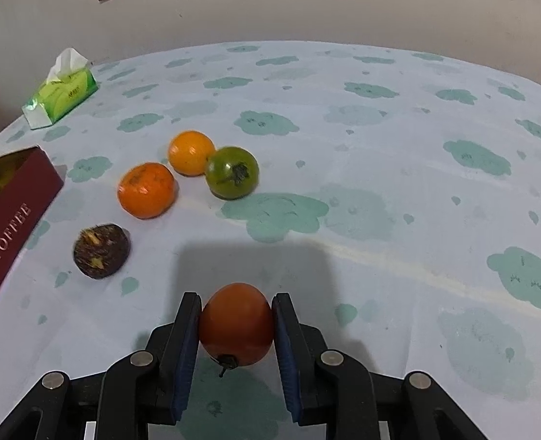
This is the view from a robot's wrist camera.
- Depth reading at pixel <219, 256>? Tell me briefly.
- It's about 6.9 inches away.
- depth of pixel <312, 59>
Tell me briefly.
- The depth is 16.2 inches.
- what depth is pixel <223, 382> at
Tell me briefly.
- I'd estimate 4.9 inches.
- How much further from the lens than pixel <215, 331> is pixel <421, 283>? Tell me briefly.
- Estimated 1.8 inches.
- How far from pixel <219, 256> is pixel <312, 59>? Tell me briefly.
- Best guess: 14.7 inches.
